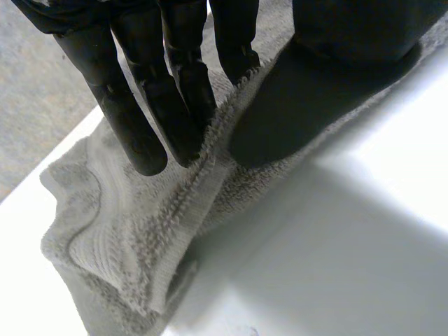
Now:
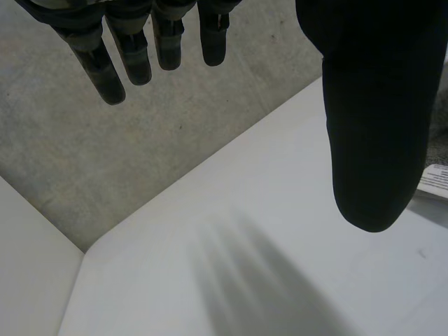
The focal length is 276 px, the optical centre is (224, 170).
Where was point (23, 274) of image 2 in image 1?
out of view
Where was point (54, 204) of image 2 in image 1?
out of view
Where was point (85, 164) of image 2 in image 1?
out of view
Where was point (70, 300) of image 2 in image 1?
out of view
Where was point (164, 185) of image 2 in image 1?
[63, 133]
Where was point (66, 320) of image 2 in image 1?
out of view
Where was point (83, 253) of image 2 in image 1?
out of view
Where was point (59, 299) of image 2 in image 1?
out of view
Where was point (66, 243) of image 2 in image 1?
out of view
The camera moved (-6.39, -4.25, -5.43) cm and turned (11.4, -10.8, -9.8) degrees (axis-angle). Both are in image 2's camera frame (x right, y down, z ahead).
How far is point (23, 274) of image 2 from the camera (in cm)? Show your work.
Match in image 1: out of view, so can't triangulate
Depth by eye ≈ 43.7 cm
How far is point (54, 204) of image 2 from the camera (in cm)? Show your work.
Match in image 1: out of view, so can't triangulate
Depth by eye ≈ 61.2 cm
